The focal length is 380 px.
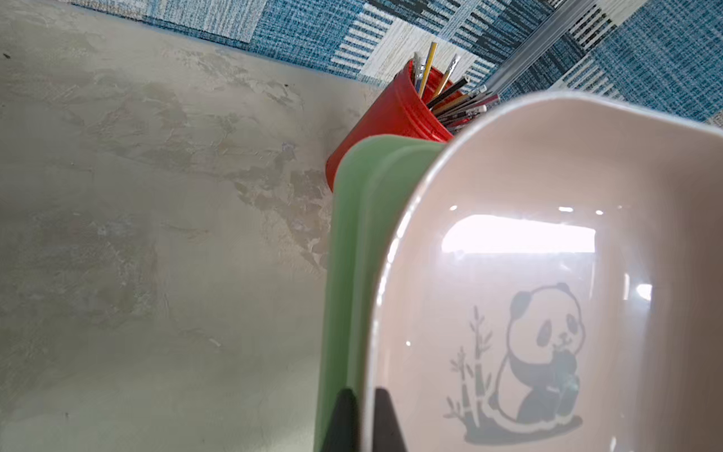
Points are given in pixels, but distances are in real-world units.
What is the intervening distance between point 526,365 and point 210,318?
0.234m

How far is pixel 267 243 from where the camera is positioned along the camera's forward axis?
35.7 centimetres

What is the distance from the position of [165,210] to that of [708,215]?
1.098 feet

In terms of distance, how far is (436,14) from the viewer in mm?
611

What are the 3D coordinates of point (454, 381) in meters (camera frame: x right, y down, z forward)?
(0.030, 0.047, 0.128)

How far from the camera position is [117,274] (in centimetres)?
27.0

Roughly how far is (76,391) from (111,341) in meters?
0.030

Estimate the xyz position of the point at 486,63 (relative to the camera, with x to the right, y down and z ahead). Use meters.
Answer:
(0.268, -0.328, 0.781)

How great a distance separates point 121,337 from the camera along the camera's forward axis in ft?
0.835

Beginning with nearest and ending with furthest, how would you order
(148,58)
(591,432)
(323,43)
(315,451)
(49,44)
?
(315,451)
(591,432)
(49,44)
(148,58)
(323,43)

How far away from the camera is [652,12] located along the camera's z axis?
2.074 feet

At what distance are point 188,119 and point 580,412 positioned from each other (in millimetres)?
378

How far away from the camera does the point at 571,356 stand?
14.1 centimetres

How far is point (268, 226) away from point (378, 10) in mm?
377

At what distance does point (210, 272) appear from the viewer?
310 mm

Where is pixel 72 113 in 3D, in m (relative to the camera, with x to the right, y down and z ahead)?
(-0.236, -0.086, 0.307)

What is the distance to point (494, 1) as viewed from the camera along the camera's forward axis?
0.640m

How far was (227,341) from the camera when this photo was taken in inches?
11.50

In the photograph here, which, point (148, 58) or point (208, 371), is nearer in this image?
point (208, 371)

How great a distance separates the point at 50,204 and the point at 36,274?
0.050 m

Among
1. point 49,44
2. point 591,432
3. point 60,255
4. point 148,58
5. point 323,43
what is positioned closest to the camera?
point 591,432

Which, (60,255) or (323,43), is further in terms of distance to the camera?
(323,43)

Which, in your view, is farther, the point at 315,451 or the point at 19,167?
the point at 19,167
